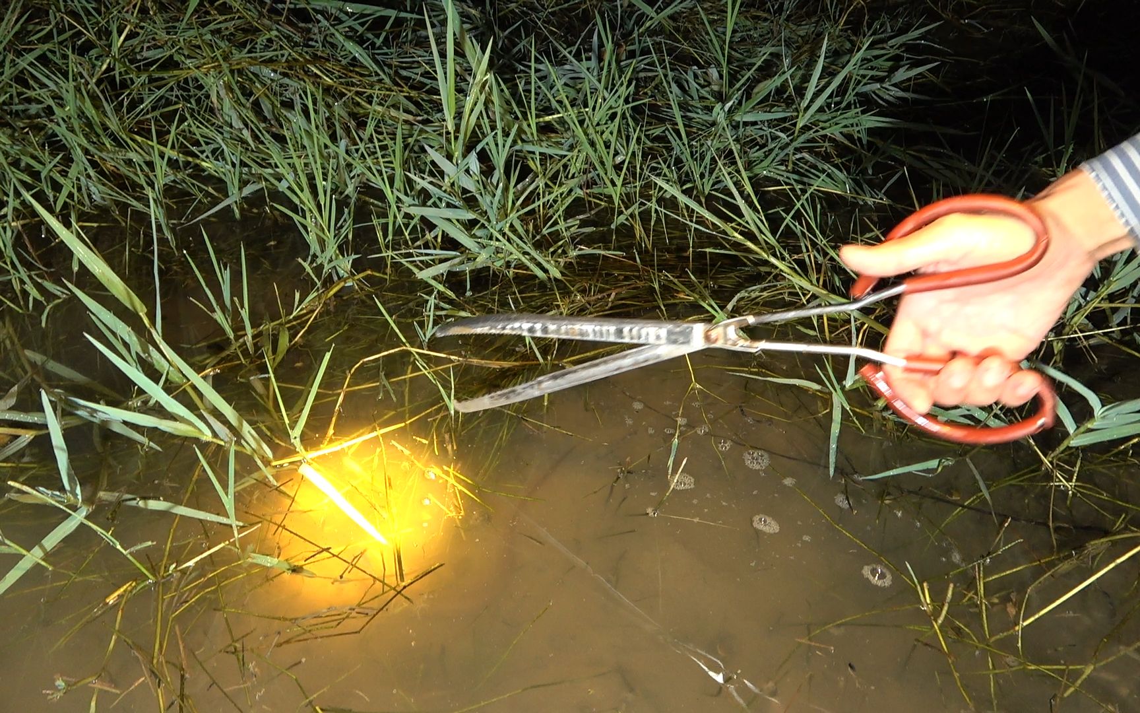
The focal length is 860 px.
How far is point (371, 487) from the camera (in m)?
0.537
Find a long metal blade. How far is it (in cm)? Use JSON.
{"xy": [584, 330], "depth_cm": 49.2}
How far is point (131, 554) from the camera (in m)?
0.516
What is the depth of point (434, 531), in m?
0.517
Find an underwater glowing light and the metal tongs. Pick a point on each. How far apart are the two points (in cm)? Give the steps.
Underwater glowing light: pixel (340, 501), depth: about 50.7 cm
Metal tongs: pixel (732, 335), depth: about 47.8 cm
Offset in the image plane: about 24.6 cm
Depth offset = 50.7 - 47.8 = 2.9 cm
Straight-line distance = sqrt(offset in the image plane^2 + depth offset^2) = sqrt(24.6^2 + 2.9^2) = 24.8 cm
